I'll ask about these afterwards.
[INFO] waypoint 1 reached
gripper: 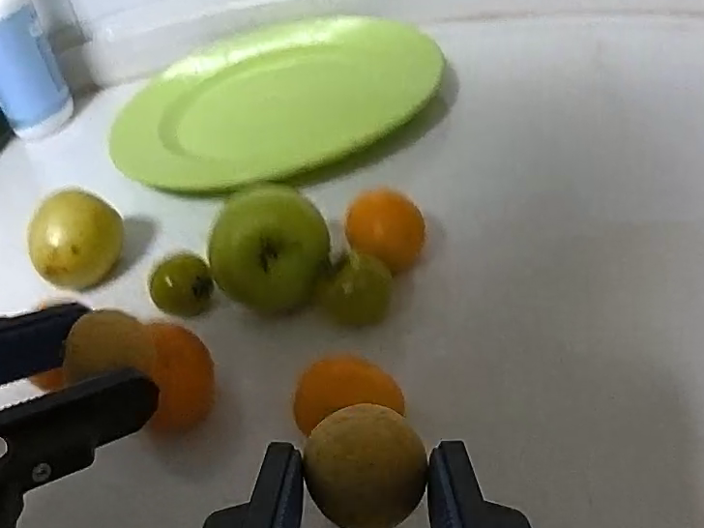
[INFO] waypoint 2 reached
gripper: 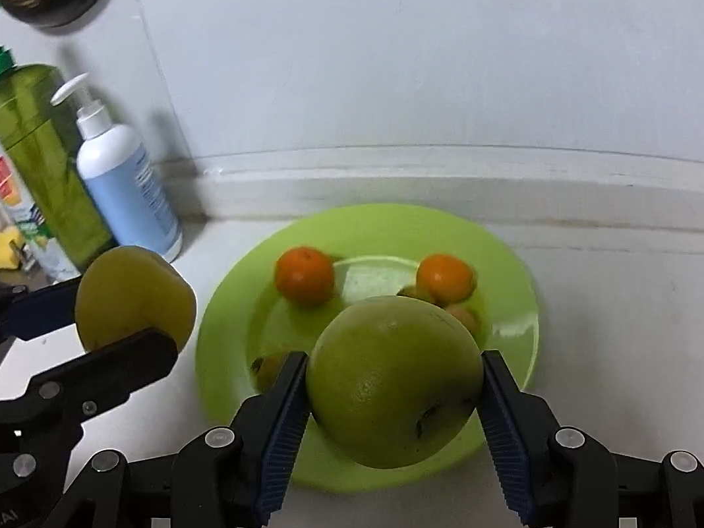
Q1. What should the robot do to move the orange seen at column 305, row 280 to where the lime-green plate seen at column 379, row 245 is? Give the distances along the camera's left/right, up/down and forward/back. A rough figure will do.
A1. 5 cm to the right, 2 cm up and 5 cm forward

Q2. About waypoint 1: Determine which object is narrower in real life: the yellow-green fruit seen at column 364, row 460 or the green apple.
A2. the yellow-green fruit

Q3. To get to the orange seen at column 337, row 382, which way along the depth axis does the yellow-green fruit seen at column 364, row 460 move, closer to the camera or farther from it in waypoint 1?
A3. farther

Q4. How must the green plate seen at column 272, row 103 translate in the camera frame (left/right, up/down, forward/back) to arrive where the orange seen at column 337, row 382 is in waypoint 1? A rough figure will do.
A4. 5 cm to the right, 15 cm down and 19 cm back

